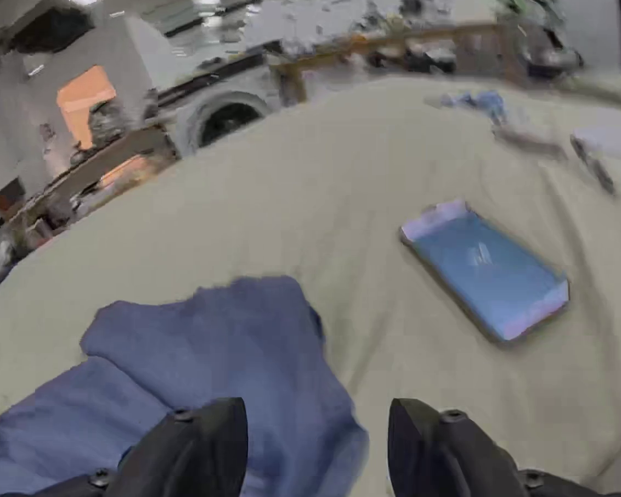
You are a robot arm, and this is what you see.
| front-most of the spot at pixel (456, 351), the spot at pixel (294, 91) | the spot at pixel (456, 351) |
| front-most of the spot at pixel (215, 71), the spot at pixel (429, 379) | the spot at pixel (429, 379) |
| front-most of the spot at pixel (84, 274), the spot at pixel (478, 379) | the spot at pixel (478, 379) |
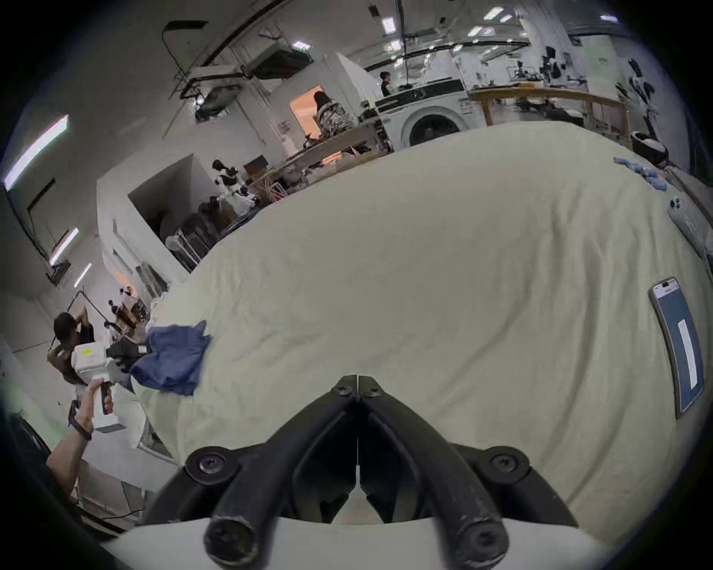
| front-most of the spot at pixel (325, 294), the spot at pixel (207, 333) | the spot at pixel (325, 294) |
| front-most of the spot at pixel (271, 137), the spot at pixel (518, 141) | the spot at pixel (518, 141) |
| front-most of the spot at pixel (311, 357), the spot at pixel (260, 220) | the spot at pixel (311, 357) |
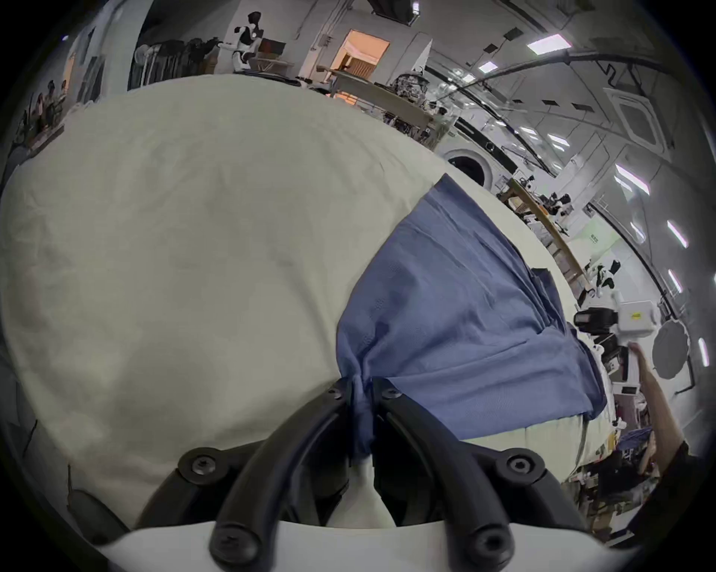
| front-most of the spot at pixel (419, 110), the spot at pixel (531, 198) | the spot at pixel (419, 110) |
